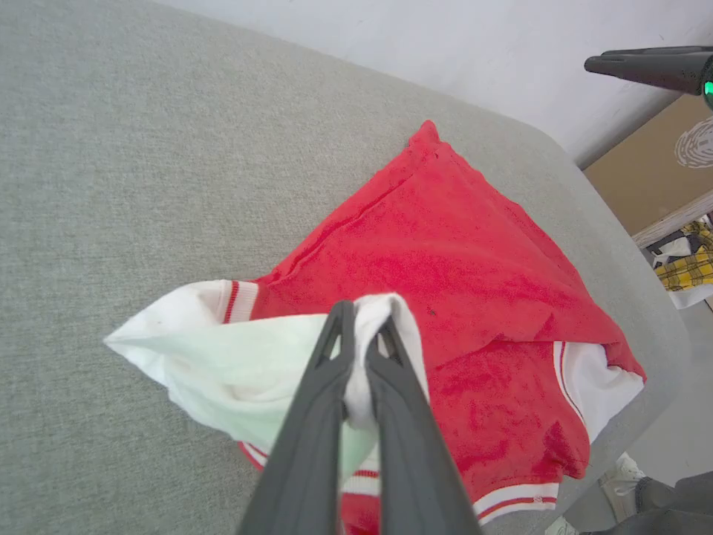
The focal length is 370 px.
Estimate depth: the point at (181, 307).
Roughly 14.0 cm.

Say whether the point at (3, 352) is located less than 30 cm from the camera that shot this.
yes

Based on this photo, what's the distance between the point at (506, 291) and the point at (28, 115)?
Around 30.7 cm, point to point.

